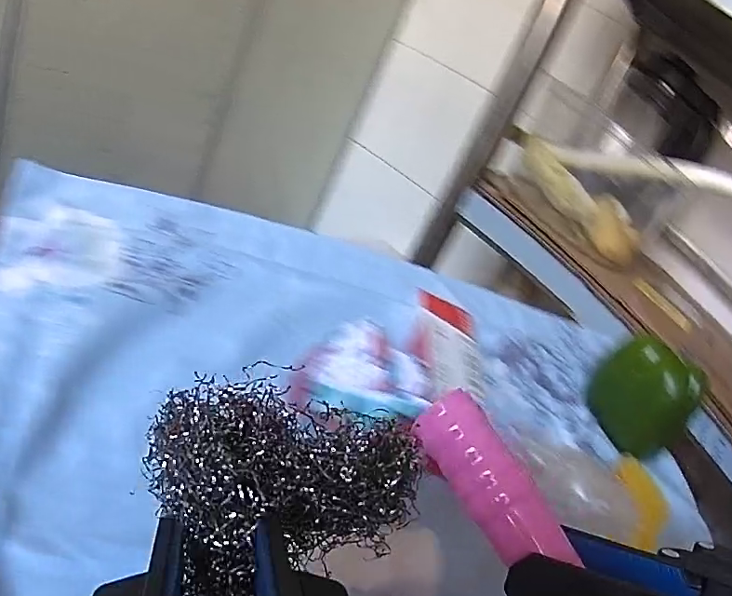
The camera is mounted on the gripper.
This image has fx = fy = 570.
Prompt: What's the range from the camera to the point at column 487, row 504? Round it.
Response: It's roughly 17 centimetres from the lens.

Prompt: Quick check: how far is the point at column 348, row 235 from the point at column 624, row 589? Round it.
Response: About 121 centimetres apart.

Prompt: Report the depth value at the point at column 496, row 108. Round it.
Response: Looks like 64 centimetres.

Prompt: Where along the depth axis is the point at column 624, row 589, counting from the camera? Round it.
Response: 13 centimetres, roughly.

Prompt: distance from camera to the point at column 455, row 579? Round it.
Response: It's 24 centimetres away.

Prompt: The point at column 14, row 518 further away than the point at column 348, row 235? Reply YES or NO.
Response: NO

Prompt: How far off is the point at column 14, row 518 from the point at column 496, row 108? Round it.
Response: roughly 63 centimetres

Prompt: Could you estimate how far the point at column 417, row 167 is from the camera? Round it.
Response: About 118 centimetres from the camera.

